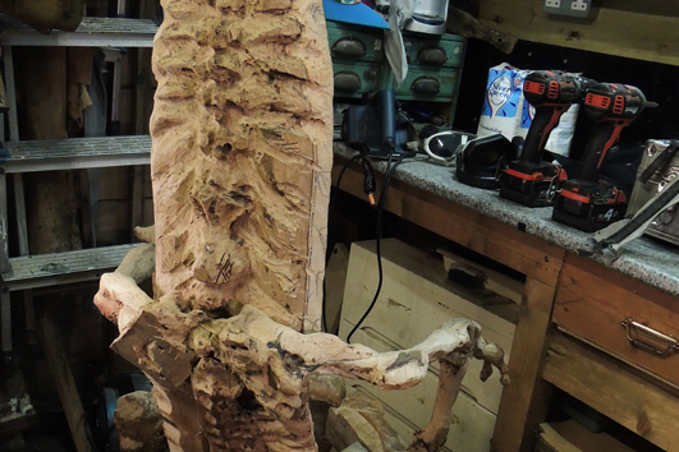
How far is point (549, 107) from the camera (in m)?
1.49
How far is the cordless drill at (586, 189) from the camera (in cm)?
140.4
